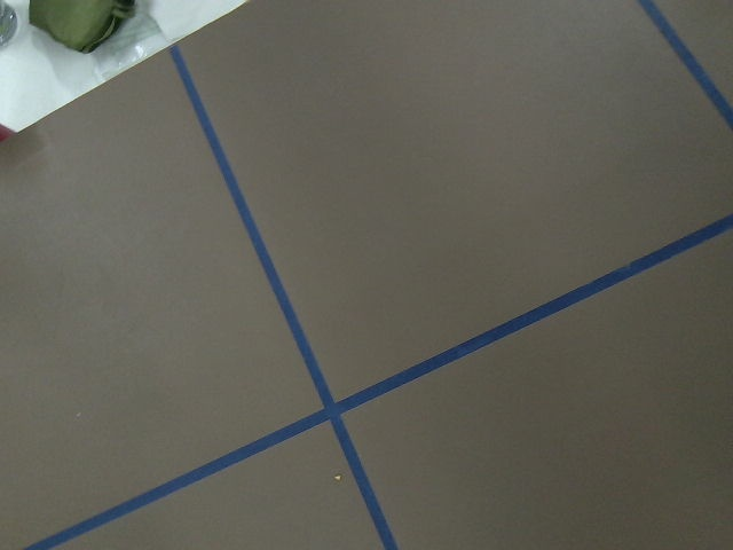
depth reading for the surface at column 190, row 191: 47.5 cm
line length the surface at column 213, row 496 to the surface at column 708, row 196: 45.2 cm
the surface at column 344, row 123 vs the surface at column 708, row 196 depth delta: 6.1 cm
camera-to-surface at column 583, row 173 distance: 41.7 cm
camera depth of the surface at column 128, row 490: 44.7 cm
